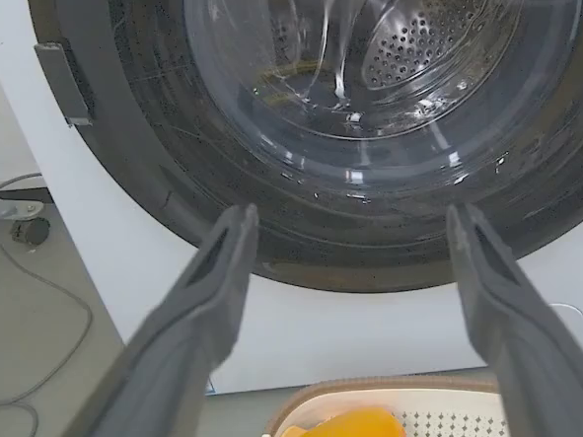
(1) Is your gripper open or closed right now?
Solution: My gripper is open, with its two fingers spread apart.
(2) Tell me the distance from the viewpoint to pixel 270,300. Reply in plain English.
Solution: The camera is 0.53m from pixel 270,300.
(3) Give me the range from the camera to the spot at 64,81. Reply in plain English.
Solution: 0.36m.
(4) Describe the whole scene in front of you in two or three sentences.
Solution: A white front-loading washing machine with a round, dark-rimmed door fills most of the view, and its metal drum shows through the glass. Below it is a cream basket with perforations and something bright orange inside. On the left, a thin grey cable runs across a grey floor.
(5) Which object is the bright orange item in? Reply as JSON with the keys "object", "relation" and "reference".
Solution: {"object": "bright orange item", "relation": "in", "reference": "cream basket"}
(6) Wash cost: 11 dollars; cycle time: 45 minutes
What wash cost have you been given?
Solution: 11 dollars
